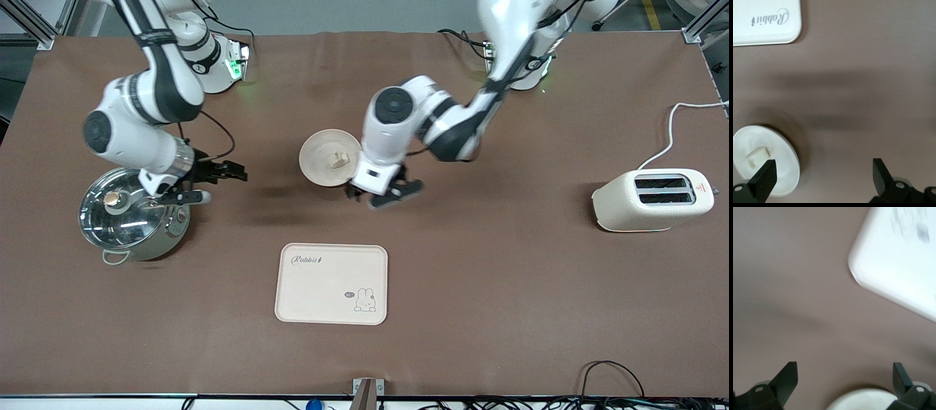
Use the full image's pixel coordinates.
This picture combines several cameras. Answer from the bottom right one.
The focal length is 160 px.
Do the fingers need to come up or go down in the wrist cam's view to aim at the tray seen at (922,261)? up
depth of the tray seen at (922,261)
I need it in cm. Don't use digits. thirty-two centimetres
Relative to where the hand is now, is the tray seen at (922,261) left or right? right
